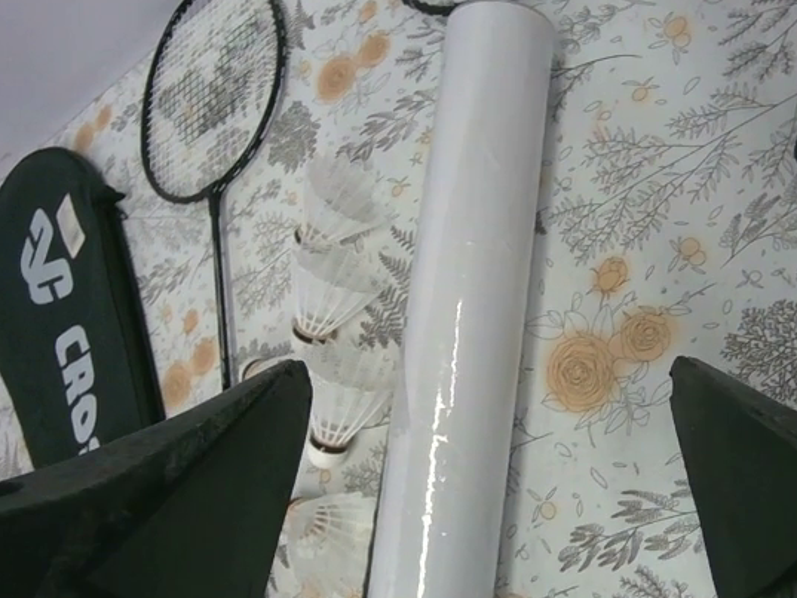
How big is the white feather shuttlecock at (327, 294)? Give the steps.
Actual span ≈ 6.0 cm
Endpoints: (295, 295), (379, 293)
Apparent span = √((379 − 295)² + (295 − 293)²) = 84 px
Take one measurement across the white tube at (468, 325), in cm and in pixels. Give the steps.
Actual span ≈ 6.2 cm
Endpoints: (408, 319), (523, 332)
Apparent span = √((523 − 408)² + (332 − 319)²) = 116 px
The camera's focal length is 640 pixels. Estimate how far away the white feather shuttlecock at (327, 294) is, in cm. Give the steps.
Depth = focal length × actual span / apparent span = 640 × 6.0 / 84 = 45.7 cm
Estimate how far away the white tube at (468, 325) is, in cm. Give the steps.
Depth = focal length × actual span / apparent span = 640 × 6.2 / 116 = 34.2 cm
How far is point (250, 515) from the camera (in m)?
0.113
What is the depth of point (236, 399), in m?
0.114
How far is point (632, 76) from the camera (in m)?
0.371
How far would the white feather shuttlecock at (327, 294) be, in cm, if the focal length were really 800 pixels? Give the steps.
Depth = focal length × actual span / apparent span = 800 × 6.0 / 84 = 57.1 cm
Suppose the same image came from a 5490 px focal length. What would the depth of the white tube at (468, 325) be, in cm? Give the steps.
Depth = focal length × actual span / apparent span = 5490 × 6.2 / 116 = 293.4 cm
